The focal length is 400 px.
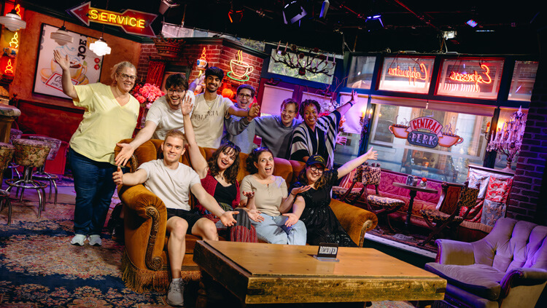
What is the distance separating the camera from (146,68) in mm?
9984

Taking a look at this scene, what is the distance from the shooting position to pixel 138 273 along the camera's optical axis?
9.60 feet

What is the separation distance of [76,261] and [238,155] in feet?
5.37

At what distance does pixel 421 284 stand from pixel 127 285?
214 cm

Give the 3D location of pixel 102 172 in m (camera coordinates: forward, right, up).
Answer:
(3.74, -1.61, -0.17)

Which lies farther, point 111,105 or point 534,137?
point 534,137

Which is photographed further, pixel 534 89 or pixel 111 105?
pixel 534 89

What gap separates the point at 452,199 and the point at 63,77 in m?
7.18

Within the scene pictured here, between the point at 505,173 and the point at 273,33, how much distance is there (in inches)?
239

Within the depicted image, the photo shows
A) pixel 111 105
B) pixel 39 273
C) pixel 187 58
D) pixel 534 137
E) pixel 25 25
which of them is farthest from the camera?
pixel 187 58

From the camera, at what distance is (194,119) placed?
13.2 feet

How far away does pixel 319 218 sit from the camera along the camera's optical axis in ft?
12.5

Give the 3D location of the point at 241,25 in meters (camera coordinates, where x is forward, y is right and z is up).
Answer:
(9.62, -0.77, 3.11)

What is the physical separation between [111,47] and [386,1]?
6375mm

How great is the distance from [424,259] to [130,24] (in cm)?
674

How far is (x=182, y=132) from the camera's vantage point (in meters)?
3.59

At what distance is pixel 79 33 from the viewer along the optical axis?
8.98 m

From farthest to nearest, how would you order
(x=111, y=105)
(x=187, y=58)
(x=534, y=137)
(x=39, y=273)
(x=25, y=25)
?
(x=187, y=58)
(x=25, y=25)
(x=534, y=137)
(x=111, y=105)
(x=39, y=273)

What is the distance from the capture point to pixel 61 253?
11.4 ft

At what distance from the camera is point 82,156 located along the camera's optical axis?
359cm

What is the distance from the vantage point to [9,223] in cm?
400

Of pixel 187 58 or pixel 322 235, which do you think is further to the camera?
pixel 187 58

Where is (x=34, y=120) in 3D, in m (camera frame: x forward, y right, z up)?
(7.98, -4.80, 0.67)
